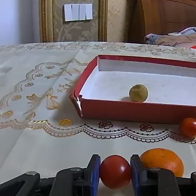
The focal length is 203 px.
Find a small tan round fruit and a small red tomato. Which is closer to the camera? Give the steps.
Small tan round fruit: at (139, 92), depth ≈ 30.2 cm
Small red tomato: at (115, 171), depth ≈ 13.1 cm
Compare the depths: 13.1 < 30.2
Closer: small red tomato
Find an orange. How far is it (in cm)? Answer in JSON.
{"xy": [162, 162], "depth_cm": 16.5}
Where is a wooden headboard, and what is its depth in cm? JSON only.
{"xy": [171, 10], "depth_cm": 139.8}
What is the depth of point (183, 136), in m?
0.248
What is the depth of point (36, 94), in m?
0.330
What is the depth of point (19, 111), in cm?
28.3
